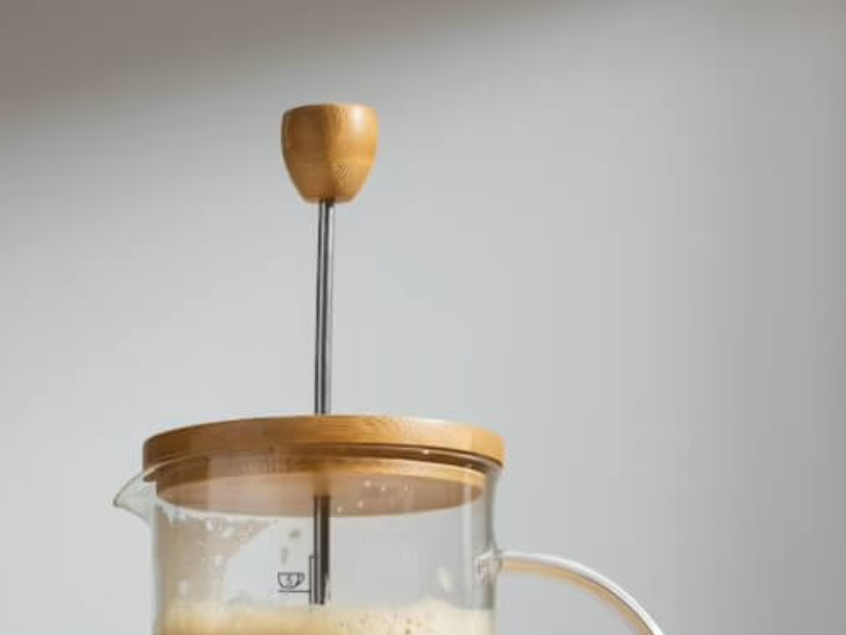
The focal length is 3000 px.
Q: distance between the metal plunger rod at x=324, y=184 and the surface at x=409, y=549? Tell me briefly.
10.9 centimeters
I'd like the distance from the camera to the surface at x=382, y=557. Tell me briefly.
About 79.0 centimeters.
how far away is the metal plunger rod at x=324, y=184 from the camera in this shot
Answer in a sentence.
The camera is 82.9 centimeters from the metal plunger rod at x=324, y=184.
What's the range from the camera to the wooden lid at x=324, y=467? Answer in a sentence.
It's about 78.4 centimeters away.
